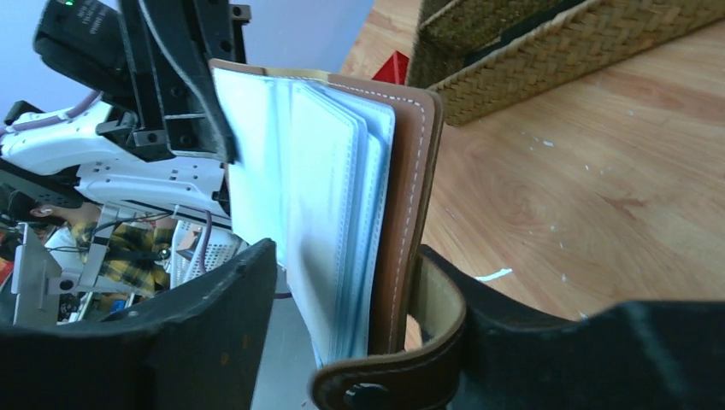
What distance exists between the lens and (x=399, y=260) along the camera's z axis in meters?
0.098

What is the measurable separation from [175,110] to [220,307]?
187 millimetres

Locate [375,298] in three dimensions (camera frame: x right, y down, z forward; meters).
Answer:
(0.005, 0.028, 0.107)

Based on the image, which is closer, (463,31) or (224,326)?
(224,326)

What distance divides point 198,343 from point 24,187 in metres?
0.561

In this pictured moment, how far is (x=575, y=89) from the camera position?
10.40 inches

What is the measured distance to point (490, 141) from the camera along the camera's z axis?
32.1 centimetres

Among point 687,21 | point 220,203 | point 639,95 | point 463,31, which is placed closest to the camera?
point 687,21

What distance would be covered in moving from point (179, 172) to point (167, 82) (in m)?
0.303

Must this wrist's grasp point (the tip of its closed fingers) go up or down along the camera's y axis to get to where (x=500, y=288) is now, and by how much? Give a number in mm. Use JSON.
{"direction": "down", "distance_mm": 45}

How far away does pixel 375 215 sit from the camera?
98mm

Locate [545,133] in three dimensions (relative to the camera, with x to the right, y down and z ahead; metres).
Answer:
(0.140, -0.052, 0.275)

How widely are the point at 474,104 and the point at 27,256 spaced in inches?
30.86

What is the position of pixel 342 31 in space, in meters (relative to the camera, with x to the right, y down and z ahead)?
(-0.032, -0.339, 0.720)

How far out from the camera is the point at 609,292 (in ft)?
0.682

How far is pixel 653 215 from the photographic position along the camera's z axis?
0.200m

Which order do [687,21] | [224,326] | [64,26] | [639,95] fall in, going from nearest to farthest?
1. [224,326]
2. [687,21]
3. [639,95]
4. [64,26]

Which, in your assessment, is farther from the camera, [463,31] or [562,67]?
[463,31]

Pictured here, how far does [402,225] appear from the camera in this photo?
9.5 centimetres

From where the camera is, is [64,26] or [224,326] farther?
[64,26]

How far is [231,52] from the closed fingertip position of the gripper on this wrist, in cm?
14.7

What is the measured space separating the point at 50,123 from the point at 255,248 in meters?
0.422

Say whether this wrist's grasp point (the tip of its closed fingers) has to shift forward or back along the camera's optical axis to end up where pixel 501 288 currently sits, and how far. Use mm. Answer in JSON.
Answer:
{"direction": "forward", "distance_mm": 118}

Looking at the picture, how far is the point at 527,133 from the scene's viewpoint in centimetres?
28.9

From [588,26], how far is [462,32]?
0.153m

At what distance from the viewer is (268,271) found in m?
0.122

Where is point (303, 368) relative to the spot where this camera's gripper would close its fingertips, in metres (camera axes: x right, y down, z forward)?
(-0.065, 0.197, 0.325)
